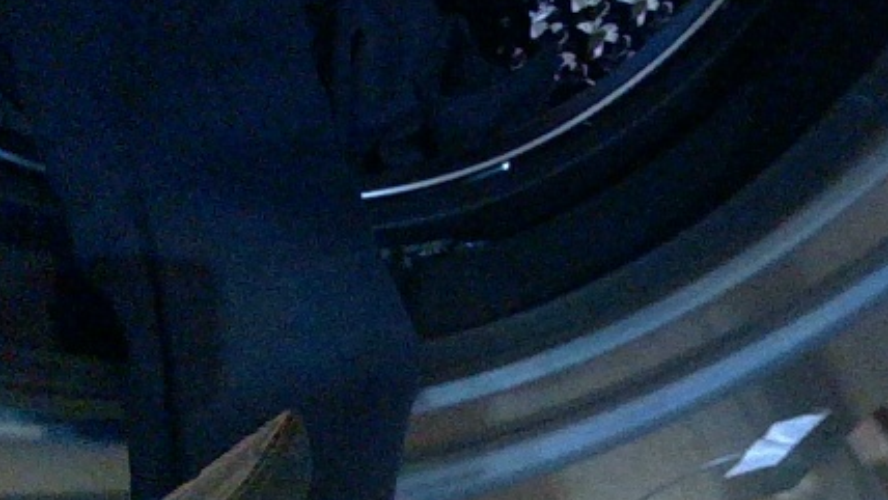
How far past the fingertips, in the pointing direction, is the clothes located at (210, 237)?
approximately 0.159 m

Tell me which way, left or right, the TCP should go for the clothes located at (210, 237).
left

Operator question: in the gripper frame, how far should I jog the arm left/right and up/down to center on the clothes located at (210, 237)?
left by 0.123 m / down by 0.051 m

